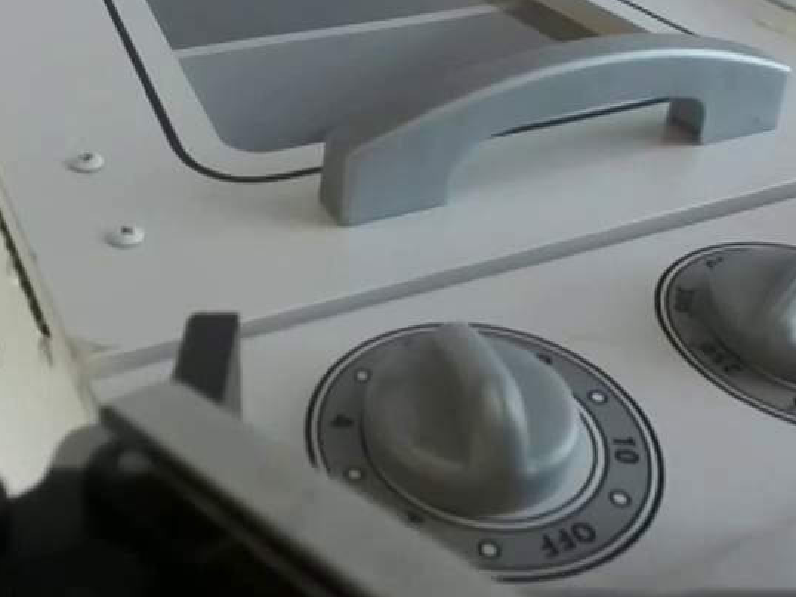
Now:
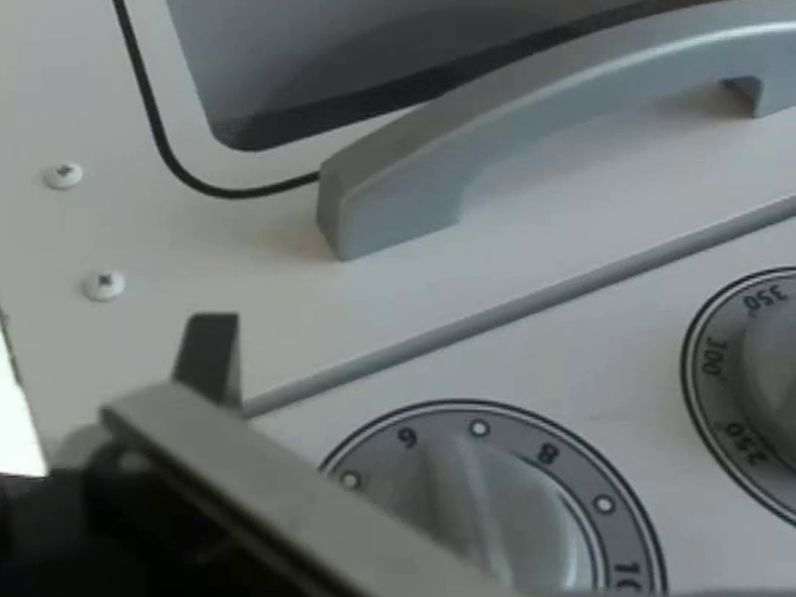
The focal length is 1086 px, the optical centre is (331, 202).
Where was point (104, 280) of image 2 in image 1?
[126, 230]
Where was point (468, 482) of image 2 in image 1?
[476, 346]
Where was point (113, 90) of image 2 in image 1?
[130, 110]
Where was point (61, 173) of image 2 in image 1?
[84, 159]
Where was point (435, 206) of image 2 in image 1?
[429, 181]
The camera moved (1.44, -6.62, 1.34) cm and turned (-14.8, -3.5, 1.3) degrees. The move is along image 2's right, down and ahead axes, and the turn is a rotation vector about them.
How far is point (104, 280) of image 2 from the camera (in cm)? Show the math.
Same point in image 1: (126, 230)
Lens distortion: small
Without the rotation = (126, 230) rotated by (14.8, 3.5, -1.3) degrees = (187, -50)
Shift in y = -50 - 280 = -330 px
Pixels from centre = -50 - 202 = -252 px
Depth = (focal length * move down - pixels from centre * move ahead) / shift = (1086 * (-6.62) - (-252) * 1.34) / (-330) = (-7189.32 - (-337.68)) / (-330) = -6851.64 / (-330) = 20.8 cm
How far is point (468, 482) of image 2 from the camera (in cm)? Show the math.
Same point in image 1: (476, 346)
Lens distortion: small
Without the rotation = (476, 346) rotated by (14.8, 3.5, -1.3) degrees = (545, 60)
Shift in y = 60 - 482 = -422 px
Pixels from centre = 60 - 202 = -142 px
Depth = (focal length * move down - pixels from centre * move ahead) / shift = (1086 * (-6.62) - (-142) * 1.34) / (-422) = (-7189.32 - (-190.28)) / (-422) = -6999.04 / (-422) = 16.6 cm
